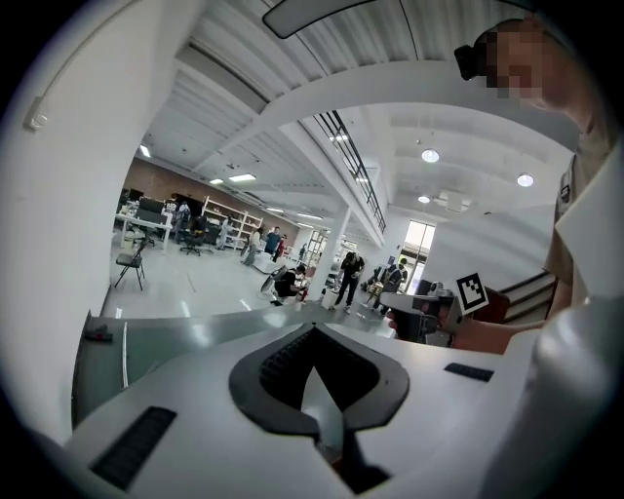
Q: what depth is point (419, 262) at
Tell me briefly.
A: The camera is 6.75 metres from point (419, 262).
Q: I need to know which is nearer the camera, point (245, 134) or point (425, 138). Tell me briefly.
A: Point (245, 134), by the look of it.
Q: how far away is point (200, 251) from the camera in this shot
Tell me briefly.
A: I'd say 4.48 metres.
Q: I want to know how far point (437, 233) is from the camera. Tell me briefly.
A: 1.57 metres from the camera.
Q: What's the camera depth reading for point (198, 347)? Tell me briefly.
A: Somewhere near 1.03 metres.
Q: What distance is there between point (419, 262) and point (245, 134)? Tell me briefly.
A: I get 8.63 metres.
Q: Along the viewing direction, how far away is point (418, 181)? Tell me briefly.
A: I'd estimate 5.53 metres.
